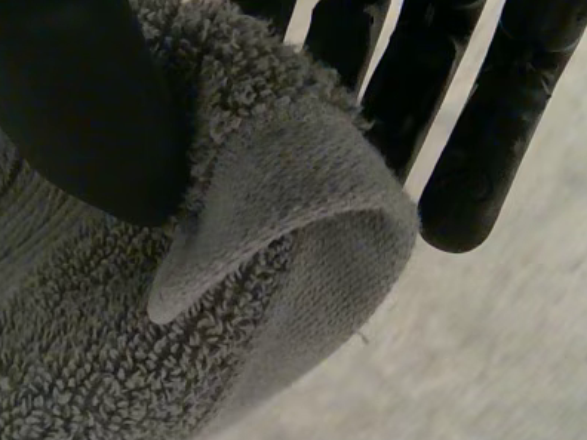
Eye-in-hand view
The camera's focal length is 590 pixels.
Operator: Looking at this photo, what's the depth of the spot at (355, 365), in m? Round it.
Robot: Approx. 0.66 m.
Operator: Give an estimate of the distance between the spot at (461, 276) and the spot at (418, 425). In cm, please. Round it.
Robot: Approx. 17 cm.
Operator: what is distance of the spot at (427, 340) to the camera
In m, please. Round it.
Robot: Approx. 0.65 m.
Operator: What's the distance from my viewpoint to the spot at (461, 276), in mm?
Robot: Approx. 644 mm.
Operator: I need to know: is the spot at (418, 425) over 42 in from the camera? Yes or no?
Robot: No.
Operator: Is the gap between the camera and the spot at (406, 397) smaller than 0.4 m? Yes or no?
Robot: No.
